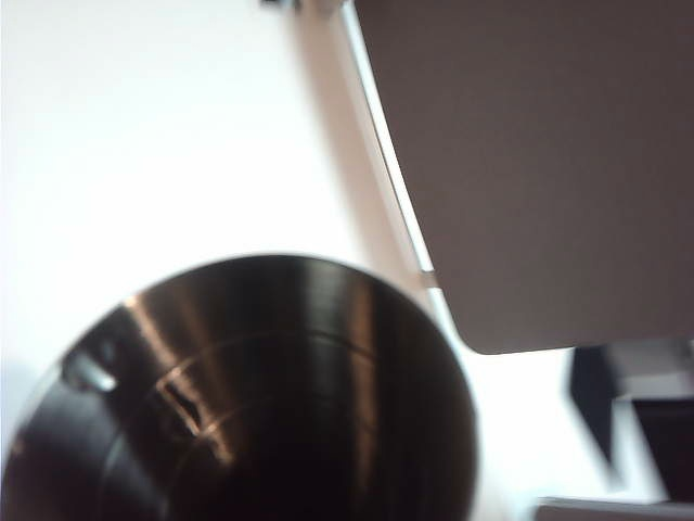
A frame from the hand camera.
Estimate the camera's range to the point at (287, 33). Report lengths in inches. 19.5 inches
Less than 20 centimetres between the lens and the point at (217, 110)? no
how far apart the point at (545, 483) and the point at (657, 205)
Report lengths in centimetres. 49.1 centimetres
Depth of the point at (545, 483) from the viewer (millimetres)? 743 millimetres
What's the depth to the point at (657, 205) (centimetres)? 43.8 centimetres
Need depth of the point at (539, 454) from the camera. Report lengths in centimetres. 75.4 centimetres
